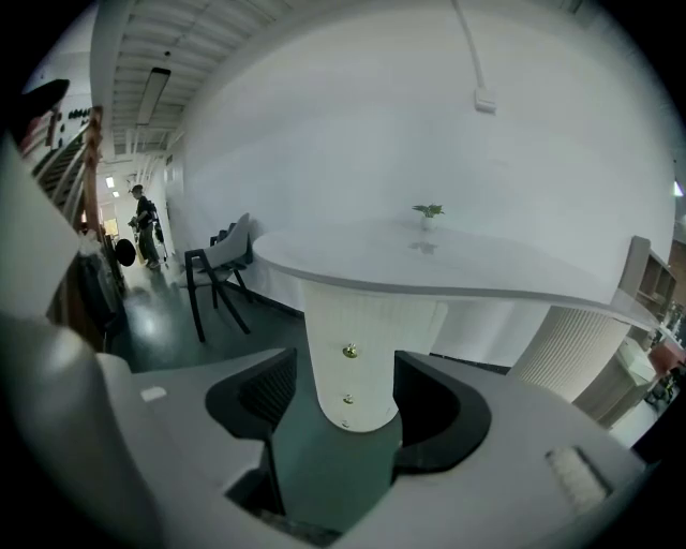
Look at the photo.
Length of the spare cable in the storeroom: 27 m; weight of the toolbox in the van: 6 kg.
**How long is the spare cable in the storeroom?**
The spare cable in the storeroom is 27 m long.

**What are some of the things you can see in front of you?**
Table, potted plant, chair, person, white wall

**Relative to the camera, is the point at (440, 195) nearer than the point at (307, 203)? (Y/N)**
Y.

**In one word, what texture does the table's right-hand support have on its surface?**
Ribbed

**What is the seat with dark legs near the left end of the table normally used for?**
It is normally used for sitting on.

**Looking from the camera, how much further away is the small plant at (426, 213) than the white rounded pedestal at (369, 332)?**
26.3 cm.

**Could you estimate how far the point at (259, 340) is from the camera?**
95.1 cm.

